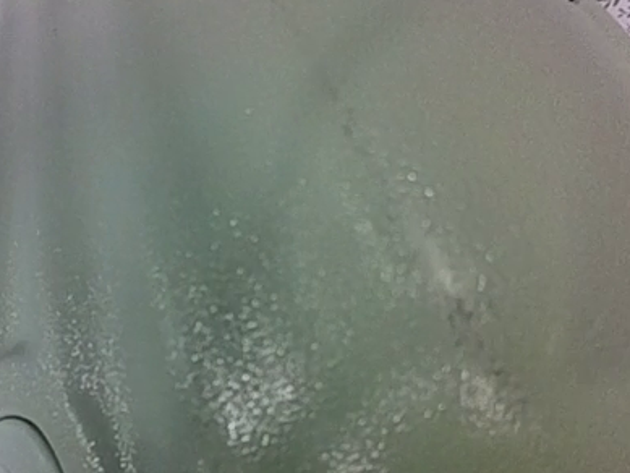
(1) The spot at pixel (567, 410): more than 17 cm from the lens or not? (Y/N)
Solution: N
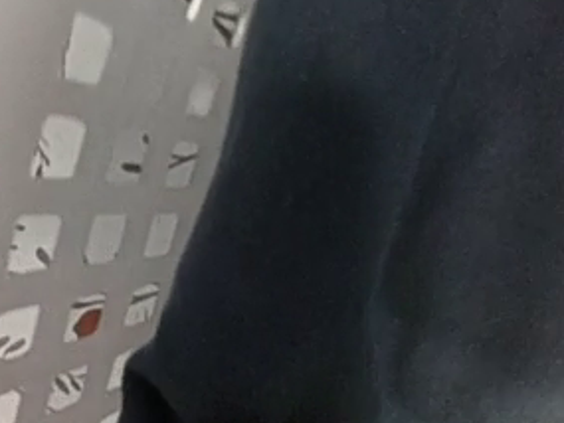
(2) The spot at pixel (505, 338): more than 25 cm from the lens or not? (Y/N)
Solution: N
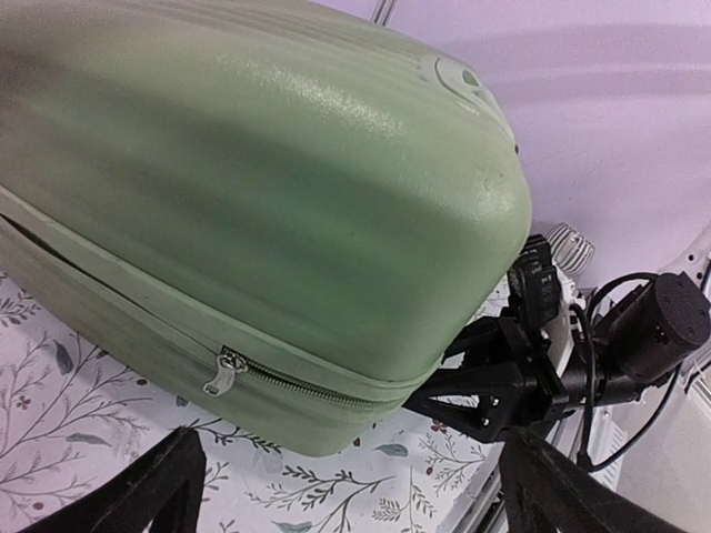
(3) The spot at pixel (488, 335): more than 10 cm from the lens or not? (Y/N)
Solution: Y
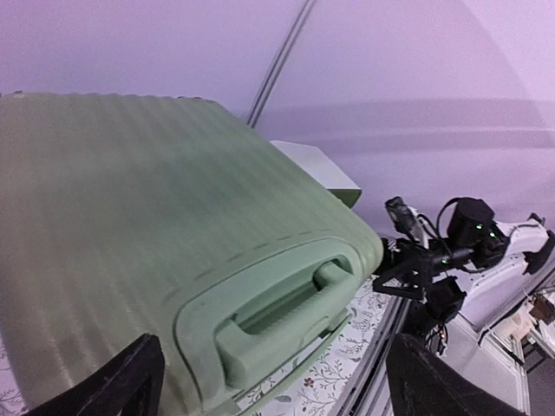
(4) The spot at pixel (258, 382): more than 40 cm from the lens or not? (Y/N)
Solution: N
